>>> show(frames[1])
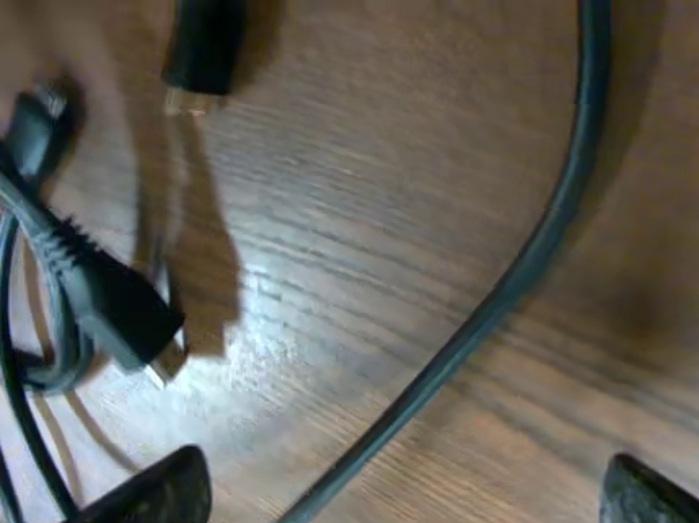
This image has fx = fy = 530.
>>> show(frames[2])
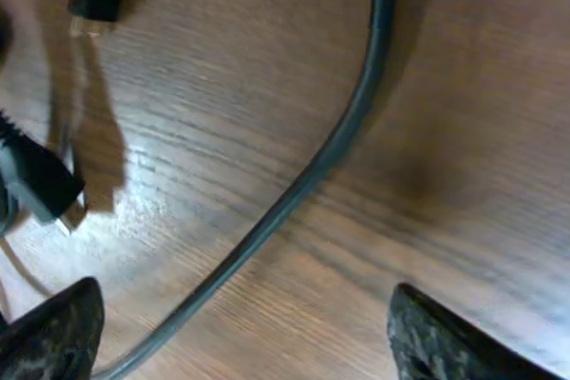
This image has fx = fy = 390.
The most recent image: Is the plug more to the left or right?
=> left
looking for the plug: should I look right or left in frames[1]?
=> left
